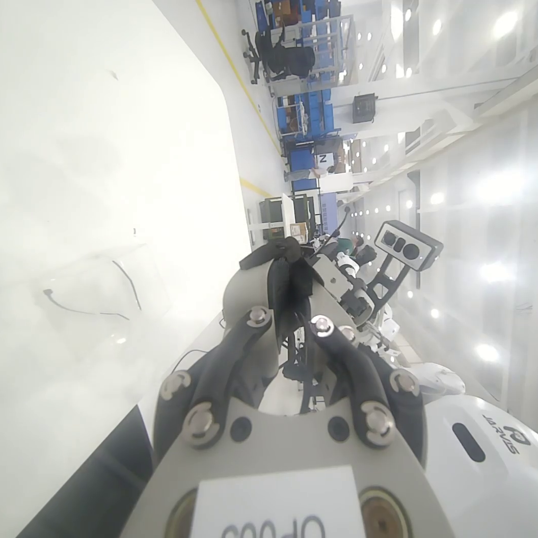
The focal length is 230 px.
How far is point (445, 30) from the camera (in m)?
4.095
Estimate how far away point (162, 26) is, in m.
0.421
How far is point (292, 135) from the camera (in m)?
5.747
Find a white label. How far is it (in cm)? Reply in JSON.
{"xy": [316, 503], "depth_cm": 4.8}
